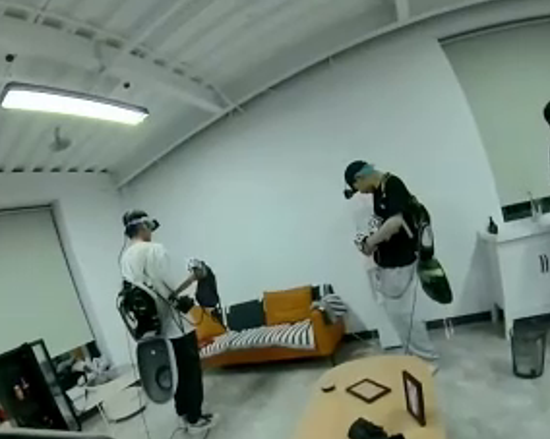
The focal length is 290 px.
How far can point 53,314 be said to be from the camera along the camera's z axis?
2576mm

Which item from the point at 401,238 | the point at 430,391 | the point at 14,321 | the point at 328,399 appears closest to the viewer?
the point at 430,391

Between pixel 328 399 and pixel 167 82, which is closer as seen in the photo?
pixel 328 399

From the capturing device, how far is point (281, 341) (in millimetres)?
2346

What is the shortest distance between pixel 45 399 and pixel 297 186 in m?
3.12

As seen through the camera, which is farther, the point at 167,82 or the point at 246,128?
the point at 246,128

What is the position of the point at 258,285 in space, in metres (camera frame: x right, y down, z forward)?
(-0.175, 0.705, 3.133)

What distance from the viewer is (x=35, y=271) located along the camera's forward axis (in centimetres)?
258.8

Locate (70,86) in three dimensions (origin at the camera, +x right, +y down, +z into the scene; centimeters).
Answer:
(-152.1, -115.7, 202.9)

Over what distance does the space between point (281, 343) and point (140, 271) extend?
4.414 ft

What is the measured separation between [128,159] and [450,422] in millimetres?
4170

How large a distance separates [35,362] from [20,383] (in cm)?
27.4

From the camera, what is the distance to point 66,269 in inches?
115.59

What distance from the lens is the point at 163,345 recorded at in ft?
5.40

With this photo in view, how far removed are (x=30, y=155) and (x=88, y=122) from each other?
73.5cm

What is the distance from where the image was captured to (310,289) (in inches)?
110.82

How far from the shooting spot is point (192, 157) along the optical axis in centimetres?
347.0

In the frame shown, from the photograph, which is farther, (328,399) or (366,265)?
(366,265)

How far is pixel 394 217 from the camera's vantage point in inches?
74.30

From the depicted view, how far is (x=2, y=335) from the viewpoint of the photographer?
200.3cm

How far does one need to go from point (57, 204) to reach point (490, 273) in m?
4.51

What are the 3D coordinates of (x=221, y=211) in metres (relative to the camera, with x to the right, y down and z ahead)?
(-0.590, -0.099, 3.312)

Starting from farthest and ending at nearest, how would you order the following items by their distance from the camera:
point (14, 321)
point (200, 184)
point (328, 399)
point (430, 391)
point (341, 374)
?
point (200, 184)
point (14, 321)
point (341, 374)
point (328, 399)
point (430, 391)
